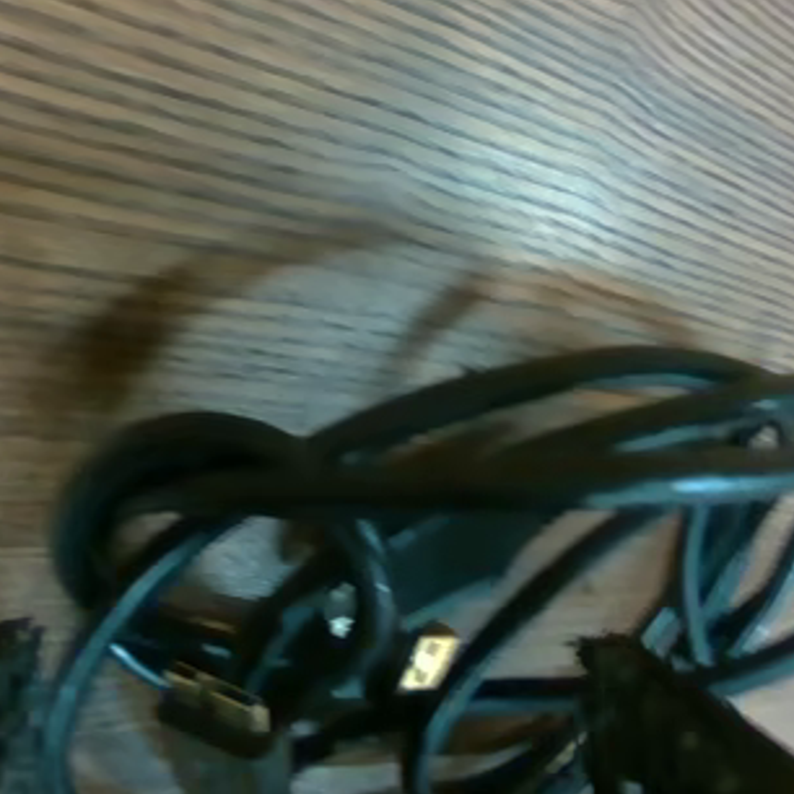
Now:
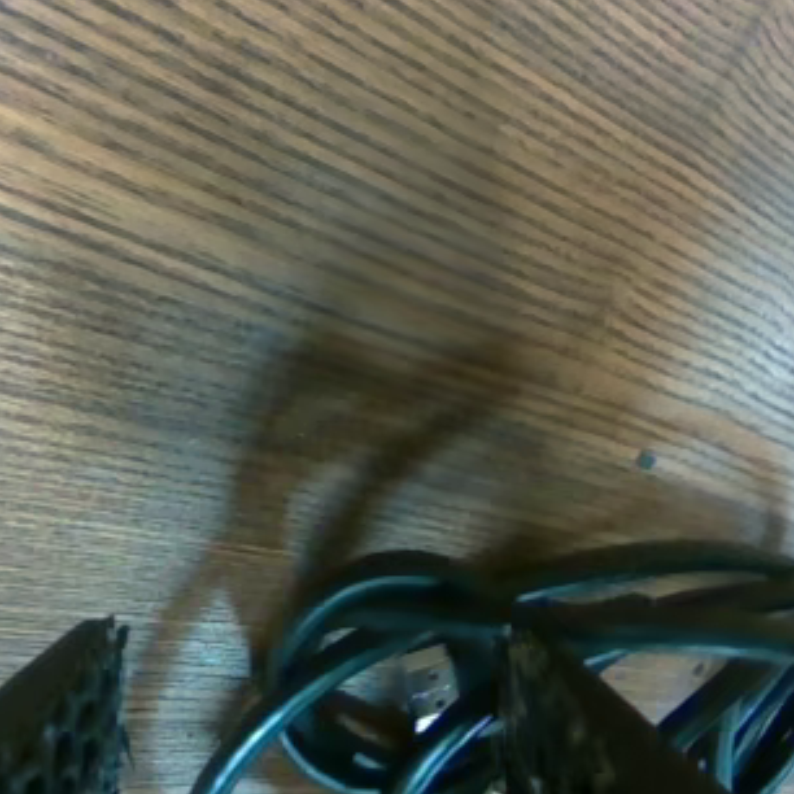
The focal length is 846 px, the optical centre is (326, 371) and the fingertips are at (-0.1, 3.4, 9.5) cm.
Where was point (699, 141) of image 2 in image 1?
out of view
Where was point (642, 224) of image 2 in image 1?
[403, 104]
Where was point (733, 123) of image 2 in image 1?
out of view
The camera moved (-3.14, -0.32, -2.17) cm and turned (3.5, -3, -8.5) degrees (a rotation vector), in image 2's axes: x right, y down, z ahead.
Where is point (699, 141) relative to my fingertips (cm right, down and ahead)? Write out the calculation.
Match in image 1: out of view, so can't triangulate
Depth ≈ 13.9 cm
Right of the camera = (x - centre x) × depth / focal length = (699 - 326) × 13.9 / 846 = 6.1 cm
Down from the camera = (y - centre y) × depth / focal length = (141 - 371) × 13.9 / 846 = -3.8 cm
Offset = (right, down, depth) - fingertips = (6.1, -3.8, 13.9) - (-0.1, 3.4, 9.5) = (6.2, -7.2, 4.4) cm
Between the fingers? no
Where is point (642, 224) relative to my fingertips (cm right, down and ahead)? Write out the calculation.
Match in image 1: (403, 104)
Lens distortion: small
With the camera's turn undone = (403, 104) rotated by (-3.5, 3, 8.5) degrees = (481, 175)
Parallax in x = 481 - 642 = -161 px
Pixels from centre = 481 - 326 = 155 px
Depth = (focal length × move right - pixels from centre × move ahead) / parallax = (846 × (-3.14) - 155 × (-2.17)) / (-161) = (-2656.44 - (-336.35)) / (-161) = -2320.09 / (-161) = 14.4 cm
Right of the camera = (x - centre x) × depth / focal length = (642 - 326) × 14.4 / 846 = 5.4 cm
Down from the camera = (y - centre y) × depth / focal length = (224 - 371) × 14.4 / 846 = -2.5 cm
Offset = (right, down, depth) - fingertips = (5.4, -2.5, 14.4) - (-0.1, 3.4, 9.5) = (5.5, -5.9, 4.9) cm
Between the fingers? no
